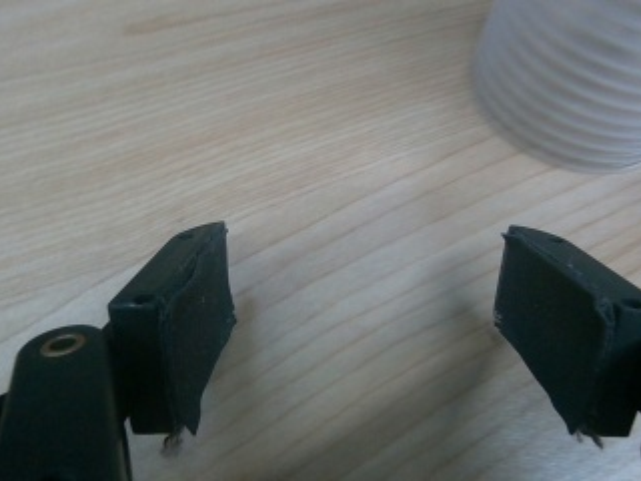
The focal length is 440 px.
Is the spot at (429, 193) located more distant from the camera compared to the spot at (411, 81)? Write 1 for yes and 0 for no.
0
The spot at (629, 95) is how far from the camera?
Roughly 106mm
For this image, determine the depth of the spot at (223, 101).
Roughly 143mm
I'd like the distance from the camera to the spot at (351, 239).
Roughly 118mm
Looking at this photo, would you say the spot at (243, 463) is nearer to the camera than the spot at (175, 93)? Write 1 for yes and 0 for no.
1
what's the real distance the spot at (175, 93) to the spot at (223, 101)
Roughly 17mm
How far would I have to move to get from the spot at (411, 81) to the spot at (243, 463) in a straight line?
Roughly 126mm
